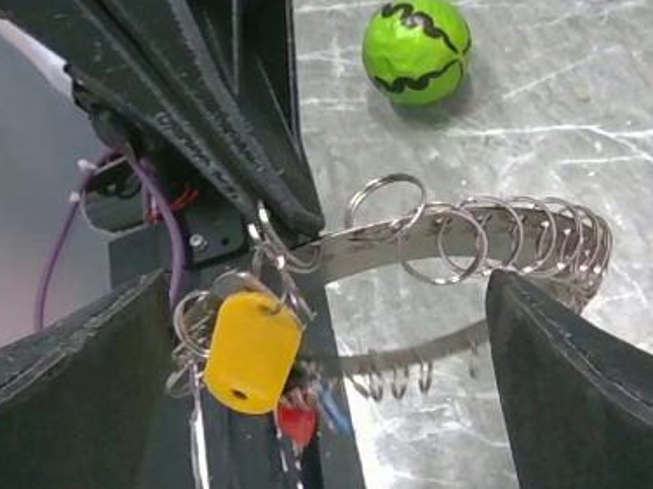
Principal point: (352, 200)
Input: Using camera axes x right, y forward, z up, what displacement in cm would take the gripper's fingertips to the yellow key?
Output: -1.9, 3.0, -1.7
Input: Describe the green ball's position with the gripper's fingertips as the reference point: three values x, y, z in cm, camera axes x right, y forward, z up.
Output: 5.2, 33.6, 13.0
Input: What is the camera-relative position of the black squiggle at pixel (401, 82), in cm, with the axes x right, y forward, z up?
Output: 3.7, 50.1, 8.6
